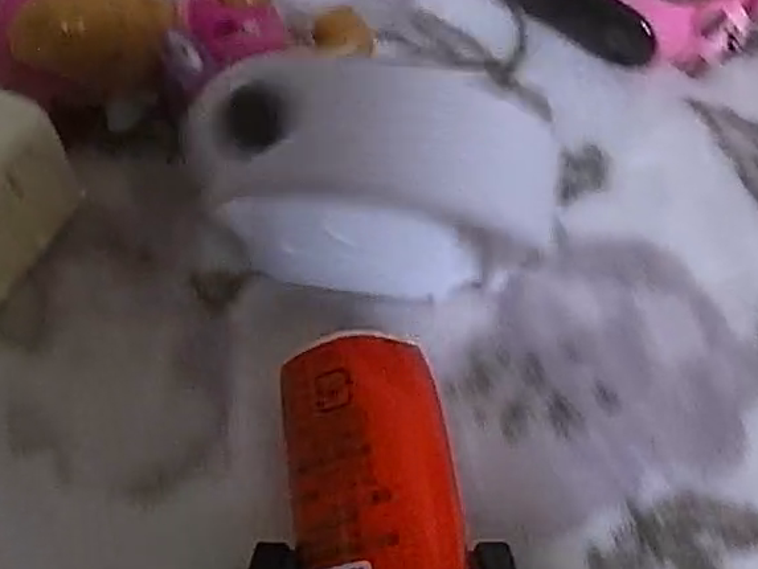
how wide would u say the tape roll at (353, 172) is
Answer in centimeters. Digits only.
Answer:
5.6
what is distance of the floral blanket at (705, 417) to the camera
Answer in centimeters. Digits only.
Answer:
13.5
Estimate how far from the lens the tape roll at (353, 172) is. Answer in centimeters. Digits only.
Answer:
11.0
